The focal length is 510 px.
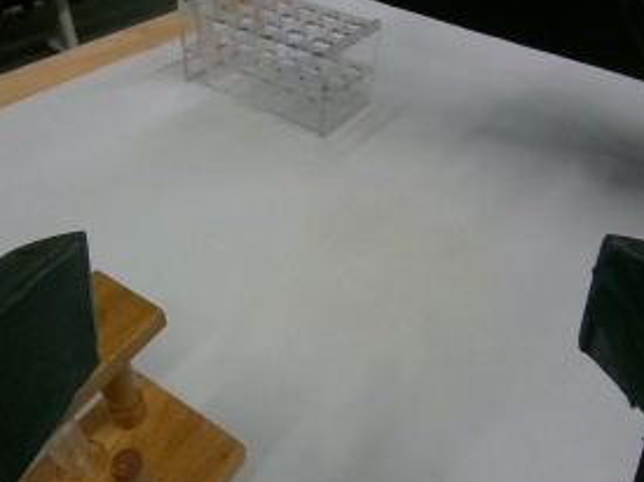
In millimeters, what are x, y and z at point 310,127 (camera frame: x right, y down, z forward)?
(-10, -95, 424)

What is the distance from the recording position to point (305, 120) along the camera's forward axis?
16.73 inches

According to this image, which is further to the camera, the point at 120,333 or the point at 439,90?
the point at 439,90

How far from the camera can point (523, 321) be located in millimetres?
298

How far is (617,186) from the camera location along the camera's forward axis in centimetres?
39.8

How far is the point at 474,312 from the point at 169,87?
331mm

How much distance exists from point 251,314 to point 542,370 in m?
0.158

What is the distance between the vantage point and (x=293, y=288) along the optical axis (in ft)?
0.986

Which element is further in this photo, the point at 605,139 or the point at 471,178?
the point at 605,139

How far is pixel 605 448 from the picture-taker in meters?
0.247

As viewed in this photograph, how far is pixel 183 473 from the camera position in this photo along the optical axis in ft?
0.679

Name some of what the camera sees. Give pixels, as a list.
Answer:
- clear rack (286, 52)

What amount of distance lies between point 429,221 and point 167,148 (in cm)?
20.7

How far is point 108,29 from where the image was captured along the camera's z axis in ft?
6.463

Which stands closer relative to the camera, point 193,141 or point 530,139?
point 193,141

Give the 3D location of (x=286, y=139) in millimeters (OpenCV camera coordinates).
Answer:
(-29, -83, 411)

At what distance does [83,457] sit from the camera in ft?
0.645

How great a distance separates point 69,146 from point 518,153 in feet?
1.172
